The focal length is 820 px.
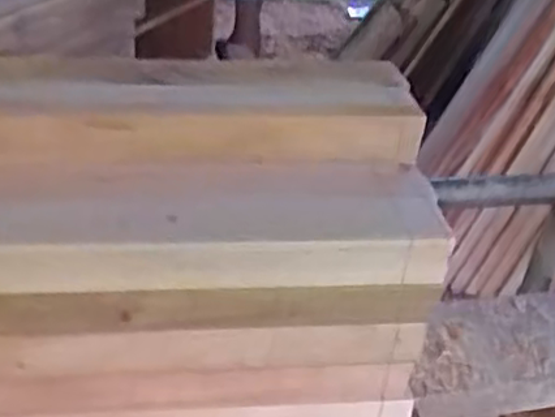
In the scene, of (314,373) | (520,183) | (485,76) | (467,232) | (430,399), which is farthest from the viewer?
(485,76)

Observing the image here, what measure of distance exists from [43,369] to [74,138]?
0.158 m

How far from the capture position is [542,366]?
818mm

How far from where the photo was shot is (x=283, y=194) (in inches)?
22.82

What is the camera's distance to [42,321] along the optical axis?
52.9 centimetres

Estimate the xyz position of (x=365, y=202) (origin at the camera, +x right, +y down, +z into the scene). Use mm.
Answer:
(63, -4, 594)

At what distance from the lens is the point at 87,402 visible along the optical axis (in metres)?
0.577

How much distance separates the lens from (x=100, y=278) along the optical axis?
0.514m

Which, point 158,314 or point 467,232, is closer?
point 158,314

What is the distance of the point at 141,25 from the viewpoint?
7.297 feet

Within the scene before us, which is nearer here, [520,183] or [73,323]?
[73,323]

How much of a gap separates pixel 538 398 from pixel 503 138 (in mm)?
1549

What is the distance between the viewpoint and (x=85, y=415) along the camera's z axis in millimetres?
583

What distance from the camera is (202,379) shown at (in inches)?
22.93

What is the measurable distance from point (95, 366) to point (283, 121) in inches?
8.47

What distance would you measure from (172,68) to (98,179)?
0.393 feet

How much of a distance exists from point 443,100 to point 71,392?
2.402m

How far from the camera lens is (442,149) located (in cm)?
254.9

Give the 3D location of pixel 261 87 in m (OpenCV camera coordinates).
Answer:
(-0.012, -0.091, 0.620)

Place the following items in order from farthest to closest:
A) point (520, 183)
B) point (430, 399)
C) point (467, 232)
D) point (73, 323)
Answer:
1. point (467, 232)
2. point (520, 183)
3. point (430, 399)
4. point (73, 323)

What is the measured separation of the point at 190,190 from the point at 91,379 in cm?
15.0

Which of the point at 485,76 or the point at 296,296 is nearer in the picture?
the point at 296,296

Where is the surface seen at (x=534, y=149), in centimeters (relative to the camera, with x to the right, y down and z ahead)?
(68.7, -15.8, 222.3)
